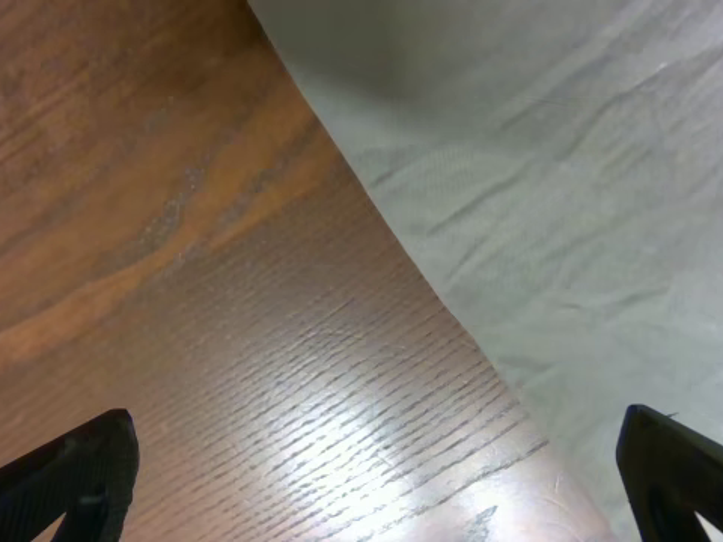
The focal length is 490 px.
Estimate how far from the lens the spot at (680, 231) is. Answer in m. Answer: 0.196 meters.
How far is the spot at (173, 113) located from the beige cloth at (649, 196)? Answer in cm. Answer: About 19.6 centimeters.
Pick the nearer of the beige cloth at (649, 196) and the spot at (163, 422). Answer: The beige cloth at (649, 196) sits closer.
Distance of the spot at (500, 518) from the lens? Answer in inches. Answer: It's roughly 9.2 inches from the lens.
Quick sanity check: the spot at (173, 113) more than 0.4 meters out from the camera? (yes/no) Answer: No.
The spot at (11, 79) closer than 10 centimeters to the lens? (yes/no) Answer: No.
